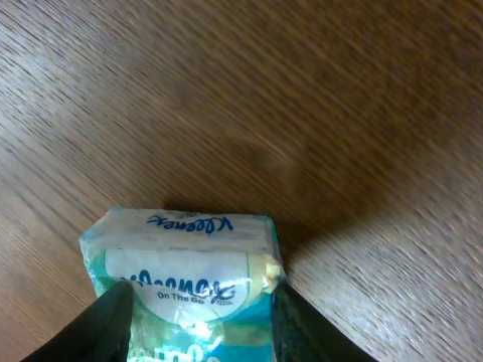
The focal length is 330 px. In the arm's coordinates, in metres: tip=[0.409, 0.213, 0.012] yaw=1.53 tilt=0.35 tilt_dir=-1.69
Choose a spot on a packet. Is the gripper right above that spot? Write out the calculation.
Packet: pixel (196, 259)
Going straight down, the gripper lands at: (200, 299)
Error right in the image ≈ 0.002 m
Error up in the image ≈ 0.019 m
Image right, in the arm's axes = (cos(yaw), sin(yaw)) = (cos(1.53), sin(1.53)) = (0.041, 0.999)
Image up, in the arm's axes = (-sin(yaw), cos(yaw)) = (-0.999, 0.041)
Move = error right · image right + error up · image up = 0.002 · (0.041, 0.999) + 0.019 · (-0.999, 0.041) = (-0.019, 0.003) m
New position = tip + move = (0.409, 0.213) + (-0.019, 0.003) = (0.390, 0.216) m
Length of the move = √((-0.019)² + 0.003²) = 0.019 m
Lined up (within 0.02 m)? 0.019 < 0.02, so yes
